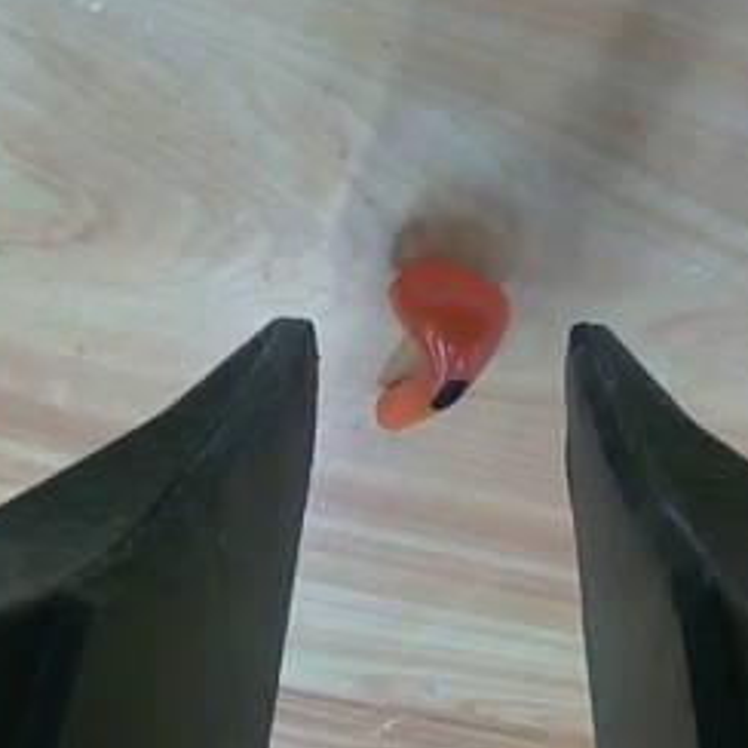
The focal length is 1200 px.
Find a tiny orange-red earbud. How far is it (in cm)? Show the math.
Position in the image: (455, 314)
Edge pixels: (438, 408), (454, 265)
Size in pixels = √((454 - 438)² + (408 - 265)²) = 144 px
Actual size ≈ 2.0 cm
Depth = focal length · actual size / size in pixels = 1200 · 2.0 / 144 = 16.7 cm
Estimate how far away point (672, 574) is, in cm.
7.5
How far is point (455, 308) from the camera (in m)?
0.161
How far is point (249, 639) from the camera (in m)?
0.109
